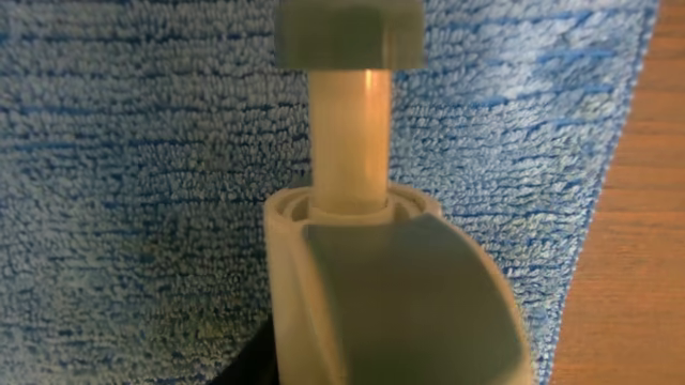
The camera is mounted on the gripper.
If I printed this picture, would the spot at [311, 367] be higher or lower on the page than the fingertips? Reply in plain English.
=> In the picture, the spot at [311, 367] appears lower than the fingertips.
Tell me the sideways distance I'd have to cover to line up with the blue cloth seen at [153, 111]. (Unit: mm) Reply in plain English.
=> The off-center distance of the blue cloth from the gripper centerline is 39 mm to the left.
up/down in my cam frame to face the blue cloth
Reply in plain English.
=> To point straight at the blue cloth, the robot's hand shifts in its camera picture up.
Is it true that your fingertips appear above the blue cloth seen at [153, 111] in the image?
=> No.
